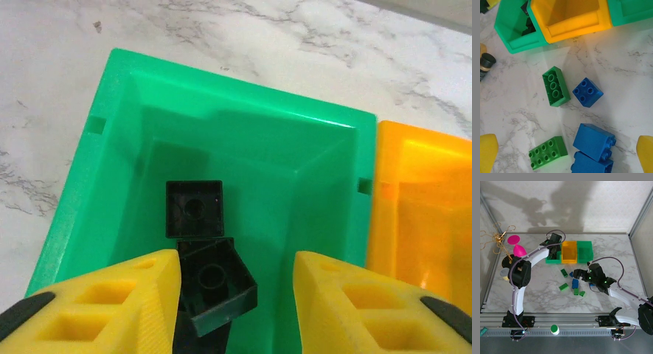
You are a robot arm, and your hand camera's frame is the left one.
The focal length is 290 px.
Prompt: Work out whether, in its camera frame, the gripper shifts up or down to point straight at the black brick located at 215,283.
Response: Down, in the image.

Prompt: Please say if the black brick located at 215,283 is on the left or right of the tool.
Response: Left!

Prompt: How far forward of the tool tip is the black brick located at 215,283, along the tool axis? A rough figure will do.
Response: Around 28 mm forward.

